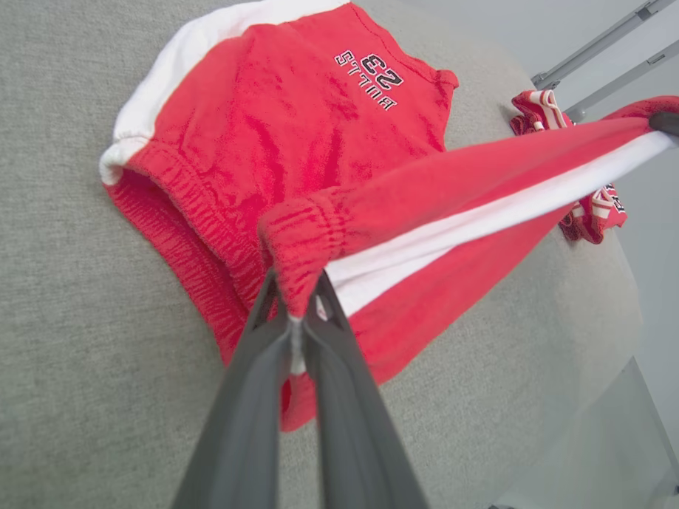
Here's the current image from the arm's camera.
Point (558,400) and point (136,275): which of them is farther from the lens?
(a) point (136,275) (b) point (558,400)

b

Point (590,221) and point (304,487): which of them is farther from the lens?
(a) point (304,487) (b) point (590,221)

b

Point (292,498) and point (55,366): which of them is farther from the lens?
(a) point (292,498) (b) point (55,366)

a

How much distance separates the camera from point (538,303)?
(a) 32.9 centimeters (b) 18.5 centimeters (c) 58.3 centimeters (d) 10.4 centimeters

a

